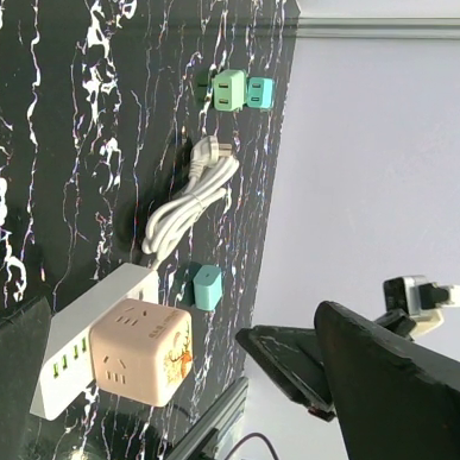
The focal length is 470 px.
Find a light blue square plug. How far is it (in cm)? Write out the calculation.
Location: (208, 279)
Edge pixels: (207, 265), (207, 310)
Apparent size = 310 - 265 = 45 px
Real size ≈ 5.9 cm
Distance from the camera = focal length * real size / apparent size = 470 * 5.9 / 45 = 61.6 cm
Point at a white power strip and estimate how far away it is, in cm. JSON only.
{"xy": [65, 375], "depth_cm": 31.9}
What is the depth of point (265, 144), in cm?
79.9
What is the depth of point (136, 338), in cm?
32.3
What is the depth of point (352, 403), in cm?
11.8
